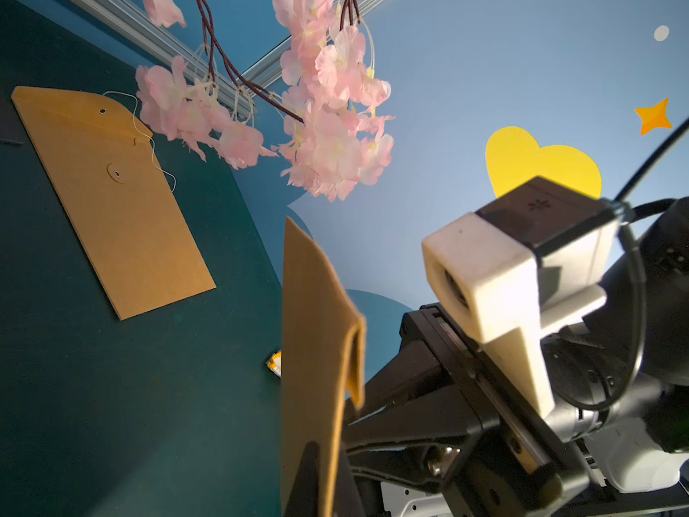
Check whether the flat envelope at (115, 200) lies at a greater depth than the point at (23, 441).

Yes

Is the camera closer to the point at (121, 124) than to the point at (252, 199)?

Yes

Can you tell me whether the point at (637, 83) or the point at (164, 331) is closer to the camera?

point at (164, 331)

